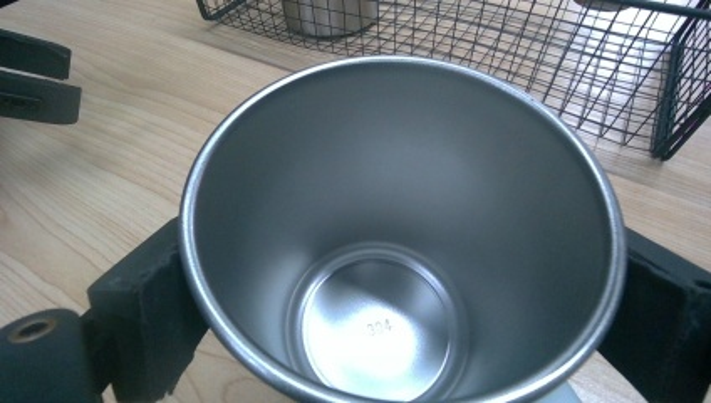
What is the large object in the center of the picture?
It is a metal cup.
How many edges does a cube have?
Twelve edges
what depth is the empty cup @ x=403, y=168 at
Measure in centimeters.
10.6
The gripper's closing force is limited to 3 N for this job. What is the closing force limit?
3 N
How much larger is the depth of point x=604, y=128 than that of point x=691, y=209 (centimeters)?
3.9
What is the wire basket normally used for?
Holding or carrying items
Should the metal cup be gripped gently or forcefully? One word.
Gently
